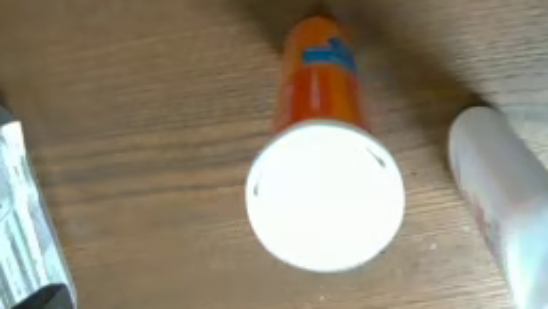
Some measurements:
true distance the surface at [442, 156] to the surface at [474, 237]: 1.6 inches.
the surface at [372, 235] depth: 6.2 inches.
3D distance between the surface at [280, 58] and the surface at [546, 99]: 4.4 inches.
depth at the surface at [280, 58]: 11.1 inches.
distance from camera to the surface at [546, 99]: 11.1 inches.
